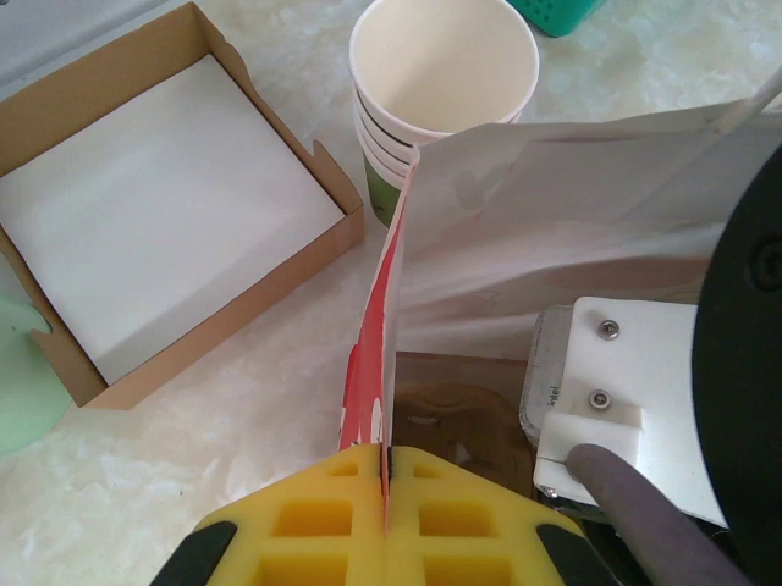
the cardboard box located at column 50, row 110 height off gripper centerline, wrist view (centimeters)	up by 4
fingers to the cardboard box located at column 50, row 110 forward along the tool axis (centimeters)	29
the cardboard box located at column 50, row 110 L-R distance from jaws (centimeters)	left by 24
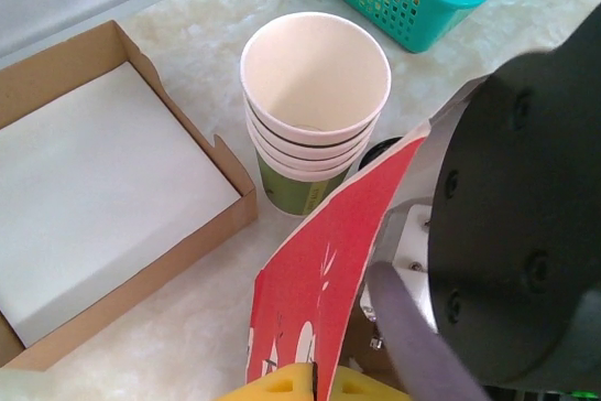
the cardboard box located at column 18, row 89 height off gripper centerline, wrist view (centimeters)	up by 2
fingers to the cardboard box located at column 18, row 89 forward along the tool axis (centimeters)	31
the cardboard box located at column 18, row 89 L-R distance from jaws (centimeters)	left by 25
